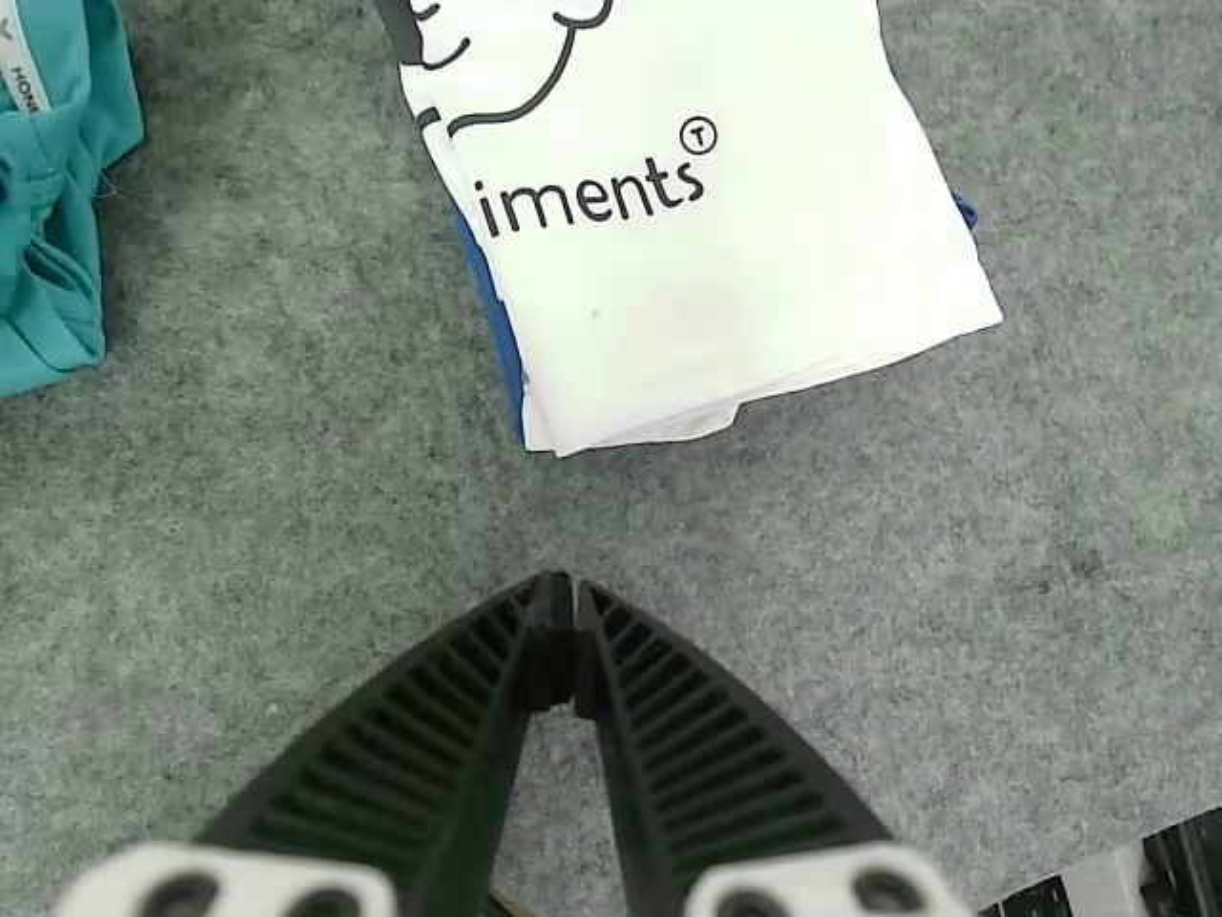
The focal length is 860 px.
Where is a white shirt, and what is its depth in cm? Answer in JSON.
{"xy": [707, 209], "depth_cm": 26.8}
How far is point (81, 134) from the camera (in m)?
0.242
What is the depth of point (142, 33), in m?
0.264
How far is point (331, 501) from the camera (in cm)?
26.5
